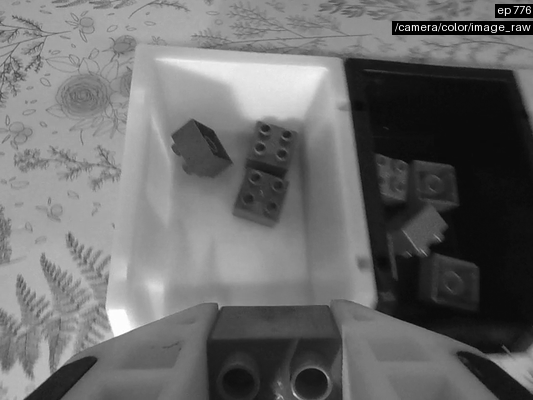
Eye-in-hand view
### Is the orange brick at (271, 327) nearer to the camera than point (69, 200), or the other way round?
Pretty sure it's the orange brick at (271, 327).

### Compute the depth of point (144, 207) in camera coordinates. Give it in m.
Point (144, 207) sits about 0.16 metres away.

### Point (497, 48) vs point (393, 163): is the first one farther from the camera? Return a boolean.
true

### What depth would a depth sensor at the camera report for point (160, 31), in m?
I'd say 0.28 metres.

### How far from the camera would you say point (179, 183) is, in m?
Somewhere near 0.24 metres.

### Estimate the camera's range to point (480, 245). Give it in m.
Around 0.23 metres.

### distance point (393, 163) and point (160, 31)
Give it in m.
Roughly 0.22 metres.

